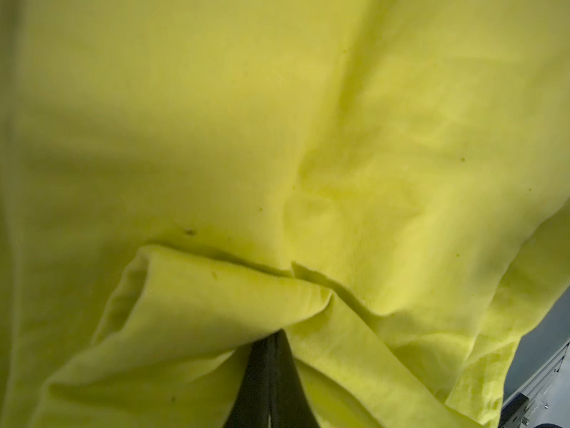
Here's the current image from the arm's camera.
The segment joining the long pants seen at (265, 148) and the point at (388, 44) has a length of 49 mm.
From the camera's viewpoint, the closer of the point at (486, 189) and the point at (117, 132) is the point at (117, 132).
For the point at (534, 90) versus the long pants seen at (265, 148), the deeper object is the point at (534, 90).
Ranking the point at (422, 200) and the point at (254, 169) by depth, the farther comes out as the point at (422, 200).
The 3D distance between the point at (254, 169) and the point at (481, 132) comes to 91 mm.
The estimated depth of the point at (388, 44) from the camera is 76 mm.
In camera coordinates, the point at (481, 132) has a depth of 97 mm.
